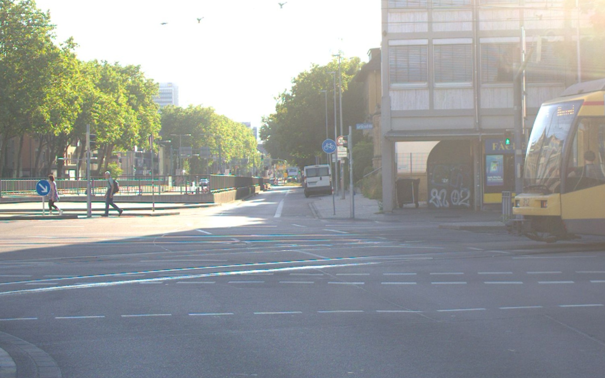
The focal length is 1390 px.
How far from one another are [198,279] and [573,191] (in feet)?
29.3

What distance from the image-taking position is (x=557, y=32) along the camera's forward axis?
54697mm

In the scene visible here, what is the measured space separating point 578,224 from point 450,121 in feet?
96.6

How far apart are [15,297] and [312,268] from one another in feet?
18.6

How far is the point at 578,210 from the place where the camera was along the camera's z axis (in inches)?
1023

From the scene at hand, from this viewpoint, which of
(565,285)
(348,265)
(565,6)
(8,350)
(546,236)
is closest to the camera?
(8,350)

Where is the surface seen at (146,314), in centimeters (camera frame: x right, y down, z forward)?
(-169, 135, 1499)

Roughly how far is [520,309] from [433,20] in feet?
133

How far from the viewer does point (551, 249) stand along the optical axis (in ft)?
85.0

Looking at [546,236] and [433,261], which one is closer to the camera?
[433,261]

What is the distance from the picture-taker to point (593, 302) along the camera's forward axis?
53.1 feet

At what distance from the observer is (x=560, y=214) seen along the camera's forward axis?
85.3 feet

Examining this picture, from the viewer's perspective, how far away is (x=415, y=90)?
181 ft

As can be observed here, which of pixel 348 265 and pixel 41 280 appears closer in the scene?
pixel 41 280

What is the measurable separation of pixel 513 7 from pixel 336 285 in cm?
3805

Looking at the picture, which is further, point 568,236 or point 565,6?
point 565,6

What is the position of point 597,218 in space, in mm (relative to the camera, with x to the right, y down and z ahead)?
(5497, 552, 25940)

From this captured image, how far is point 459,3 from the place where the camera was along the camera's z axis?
55.0 metres

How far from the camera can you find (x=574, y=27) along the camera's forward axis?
54.7 metres

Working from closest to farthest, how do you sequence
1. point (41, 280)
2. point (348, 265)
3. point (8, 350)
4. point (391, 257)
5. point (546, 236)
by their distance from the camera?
point (8, 350) < point (41, 280) < point (348, 265) < point (391, 257) < point (546, 236)

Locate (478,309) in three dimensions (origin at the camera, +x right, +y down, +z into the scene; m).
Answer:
(1.98, 1.35, 15.62)

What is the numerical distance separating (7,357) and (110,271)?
10.3 metres

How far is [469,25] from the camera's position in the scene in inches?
2165
